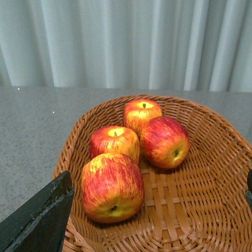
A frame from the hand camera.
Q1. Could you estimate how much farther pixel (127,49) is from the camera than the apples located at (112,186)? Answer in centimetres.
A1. 44.0 cm

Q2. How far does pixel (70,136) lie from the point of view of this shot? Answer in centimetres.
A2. 29.8 cm

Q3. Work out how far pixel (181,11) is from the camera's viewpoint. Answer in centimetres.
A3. 57.6 cm

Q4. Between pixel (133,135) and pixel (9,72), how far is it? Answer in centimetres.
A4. 56.6 cm

